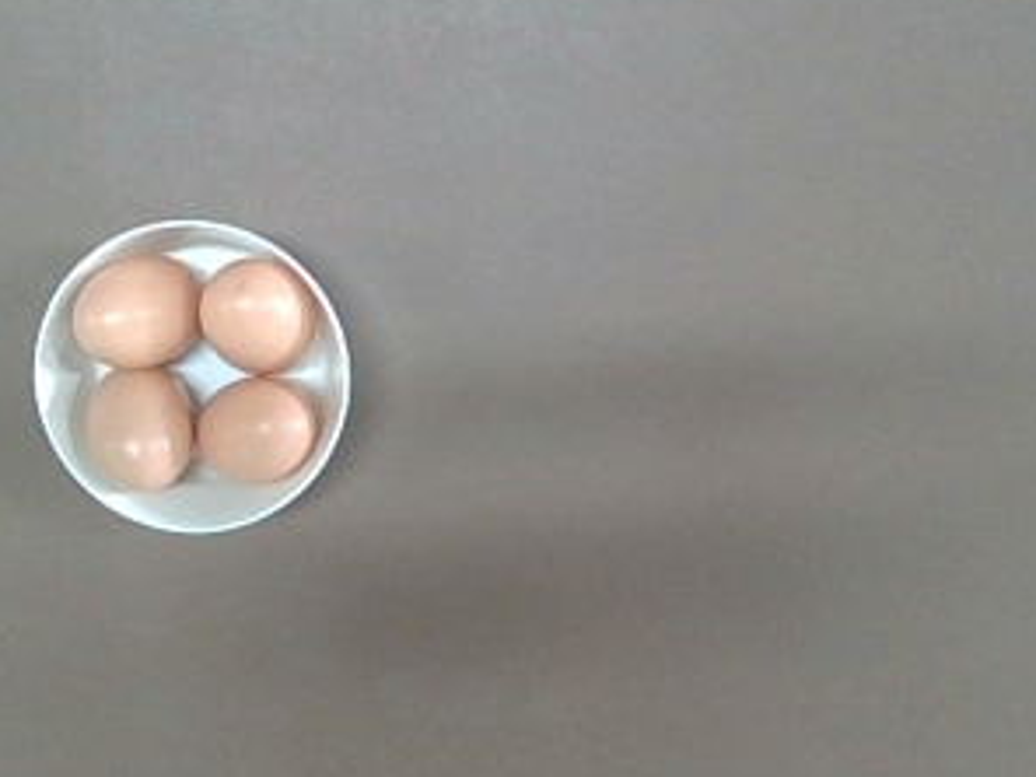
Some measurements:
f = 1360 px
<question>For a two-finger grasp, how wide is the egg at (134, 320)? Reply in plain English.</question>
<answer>Just about 0.046 m.</answer>
